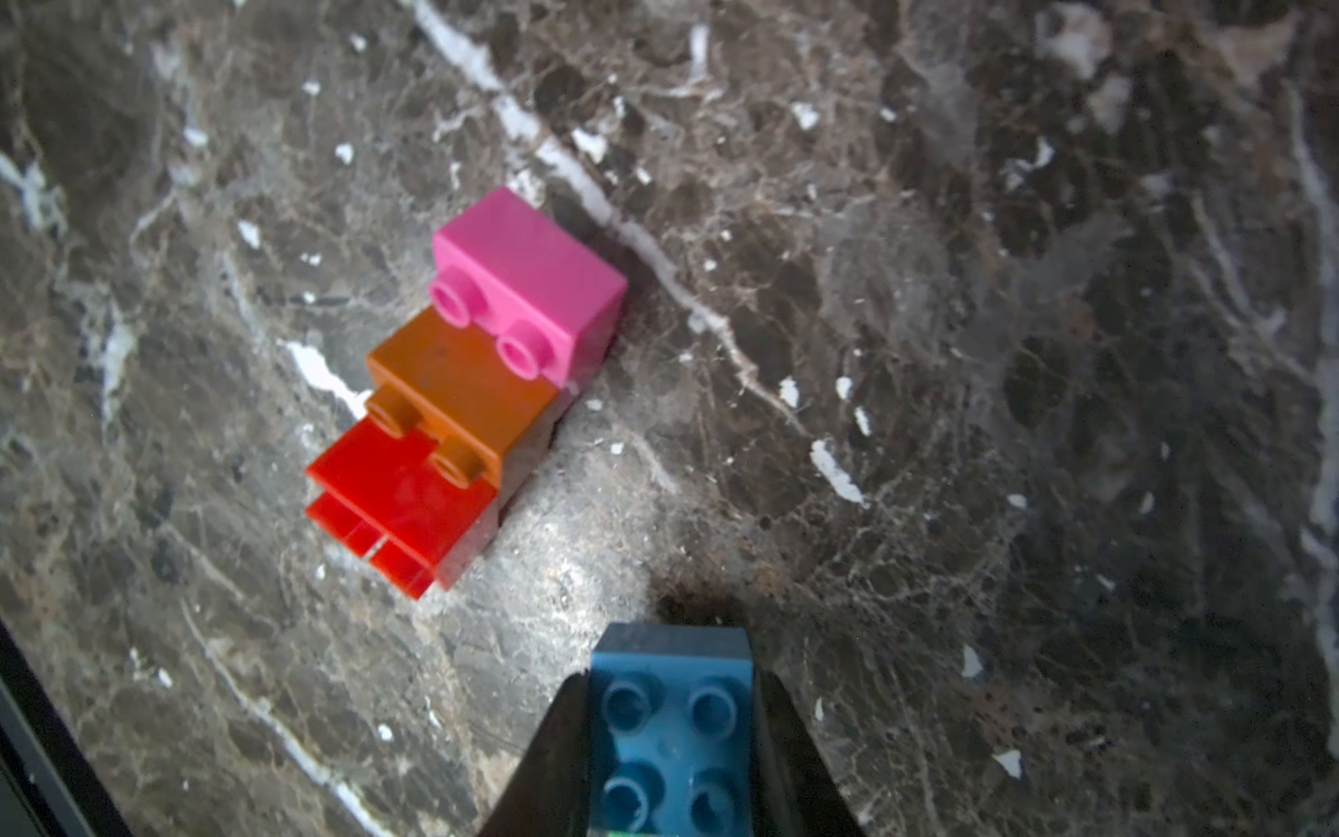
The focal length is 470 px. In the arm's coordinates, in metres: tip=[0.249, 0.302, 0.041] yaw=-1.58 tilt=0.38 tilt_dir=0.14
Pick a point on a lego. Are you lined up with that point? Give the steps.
Lego: at (523, 283)
Where the gripper would land: (665, 698)
Offset right in the image ≈ -0.026 m
Offset up in the image ≈ 0.077 m
Image right, in the arm's axes = (cos(yaw), sin(yaw)) = (cos(-1.58), sin(-1.58)) = (-0.009, -1.000)
Image up, in the arm's axes = (-sin(yaw), cos(yaw)) = (1.000, -0.009)
Move = offset right * image right + offset up * image up = -0.026 * (-0.009, -1.000) + 0.077 * (1.000, -0.009) = (0.077, 0.025) m
Target = tip + move = (0.249, 0.302) + (0.077, 0.025) = (0.326, 0.327) m
Distance to move = sqrt(0.077^2 + 0.025^2) = 0.081 m
Lined up (within 0.02 m)? 0.081 >= 0.02, so no
